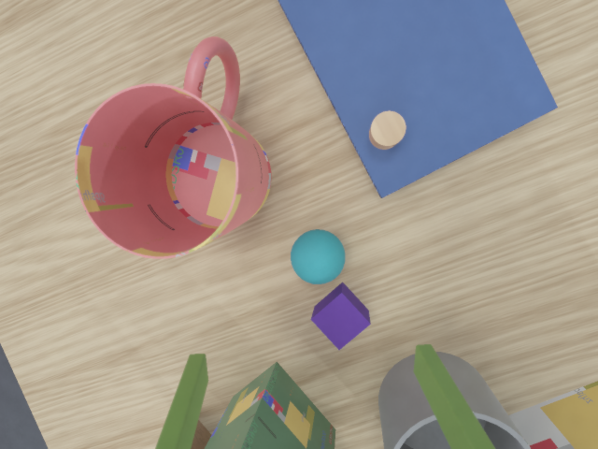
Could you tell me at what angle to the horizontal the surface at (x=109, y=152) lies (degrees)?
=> roughly 88 degrees
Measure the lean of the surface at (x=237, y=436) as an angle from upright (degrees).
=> roughly 0 degrees
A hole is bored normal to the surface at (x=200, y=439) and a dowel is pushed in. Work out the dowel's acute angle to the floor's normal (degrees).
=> roughly 72 degrees
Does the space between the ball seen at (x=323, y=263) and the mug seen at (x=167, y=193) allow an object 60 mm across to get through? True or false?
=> false
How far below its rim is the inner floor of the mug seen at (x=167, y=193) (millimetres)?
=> roughly 99 mm
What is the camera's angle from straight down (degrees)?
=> roughly 10 degrees
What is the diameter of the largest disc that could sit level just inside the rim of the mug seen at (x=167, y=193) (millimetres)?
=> roughly 87 mm
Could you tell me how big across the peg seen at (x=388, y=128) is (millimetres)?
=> roughly 22 mm
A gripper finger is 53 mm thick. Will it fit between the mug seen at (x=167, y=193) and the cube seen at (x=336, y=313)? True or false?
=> true
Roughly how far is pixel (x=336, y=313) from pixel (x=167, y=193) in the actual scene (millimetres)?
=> roughly 155 mm
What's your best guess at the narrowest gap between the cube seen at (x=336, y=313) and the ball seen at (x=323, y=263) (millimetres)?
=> roughly 9 mm
